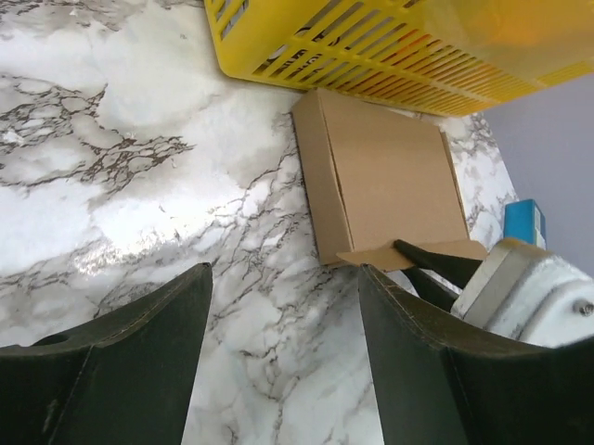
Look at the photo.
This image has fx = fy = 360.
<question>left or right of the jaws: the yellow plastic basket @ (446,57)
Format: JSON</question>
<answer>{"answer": "right"}</answer>
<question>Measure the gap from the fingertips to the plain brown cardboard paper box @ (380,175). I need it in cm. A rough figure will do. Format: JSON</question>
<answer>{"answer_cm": 18}</answer>
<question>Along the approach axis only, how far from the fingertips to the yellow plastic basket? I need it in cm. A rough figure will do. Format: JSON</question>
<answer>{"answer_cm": 20}</answer>
